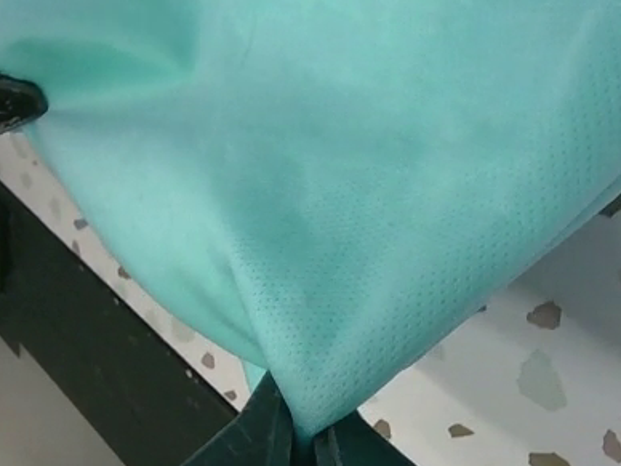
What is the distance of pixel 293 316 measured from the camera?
12.8 centimetres

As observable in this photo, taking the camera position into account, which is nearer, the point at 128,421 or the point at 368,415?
the point at 368,415

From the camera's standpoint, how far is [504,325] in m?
0.198

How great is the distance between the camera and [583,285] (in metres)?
0.179

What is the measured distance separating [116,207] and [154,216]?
0.081ft

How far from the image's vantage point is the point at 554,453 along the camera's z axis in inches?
7.69

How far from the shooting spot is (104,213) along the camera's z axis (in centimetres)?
22.3

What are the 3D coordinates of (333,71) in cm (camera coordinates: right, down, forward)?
(0.7, -5.0, 20.4)

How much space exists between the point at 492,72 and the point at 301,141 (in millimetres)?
57

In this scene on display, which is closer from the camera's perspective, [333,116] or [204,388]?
[333,116]

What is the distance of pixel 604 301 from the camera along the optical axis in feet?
0.577

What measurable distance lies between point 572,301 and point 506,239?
66 millimetres

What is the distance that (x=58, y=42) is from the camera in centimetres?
24.3

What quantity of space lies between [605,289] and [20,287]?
380 mm

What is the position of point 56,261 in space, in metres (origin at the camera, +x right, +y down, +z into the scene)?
(-0.157, 0.018, 0.388)

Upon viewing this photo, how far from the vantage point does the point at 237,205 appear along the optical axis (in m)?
0.175

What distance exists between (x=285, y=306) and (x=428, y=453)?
0.424ft

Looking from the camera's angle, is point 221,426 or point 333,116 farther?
point 221,426

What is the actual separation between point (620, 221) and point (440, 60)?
66mm

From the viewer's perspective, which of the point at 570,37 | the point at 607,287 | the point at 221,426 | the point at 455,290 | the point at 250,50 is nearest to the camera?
the point at 455,290

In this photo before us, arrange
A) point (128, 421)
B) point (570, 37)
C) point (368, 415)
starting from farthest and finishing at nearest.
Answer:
point (128, 421) > point (368, 415) > point (570, 37)

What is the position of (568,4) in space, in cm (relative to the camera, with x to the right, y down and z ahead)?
(6.1, -5.4, 15.5)

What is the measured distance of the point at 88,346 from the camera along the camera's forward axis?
38.4cm
